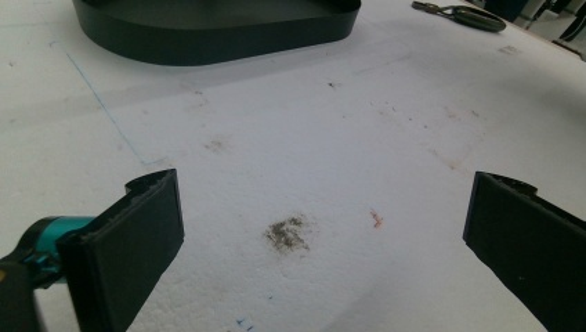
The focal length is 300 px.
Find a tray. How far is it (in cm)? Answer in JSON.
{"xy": [173, 32], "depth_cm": 22.5}
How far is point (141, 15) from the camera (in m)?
0.285
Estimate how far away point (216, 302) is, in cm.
13.2
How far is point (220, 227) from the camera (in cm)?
15.7
